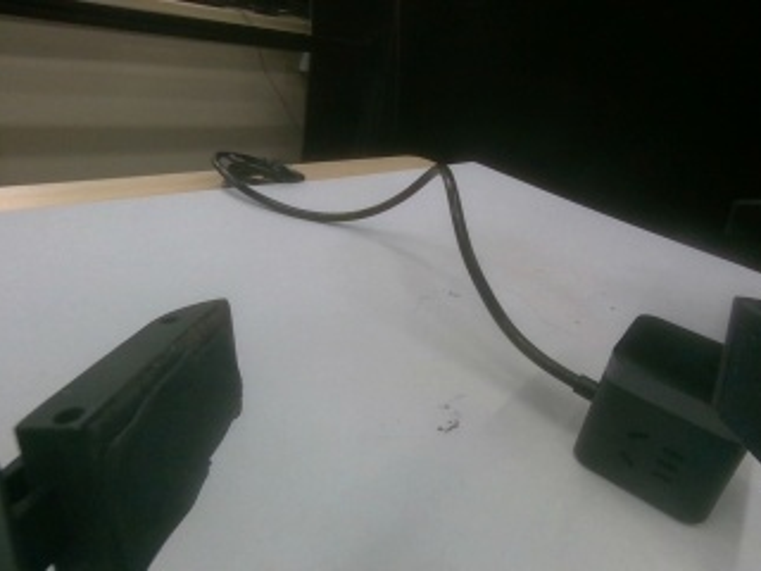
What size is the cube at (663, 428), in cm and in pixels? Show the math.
Real size ≈ 7.8 cm
Endpoints: (627, 492), (713, 341)
Size in the image = √((713 - 627)² + (492 - 341)²) = 174 px
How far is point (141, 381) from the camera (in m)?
0.064
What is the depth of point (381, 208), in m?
0.409
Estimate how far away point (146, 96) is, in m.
1.351
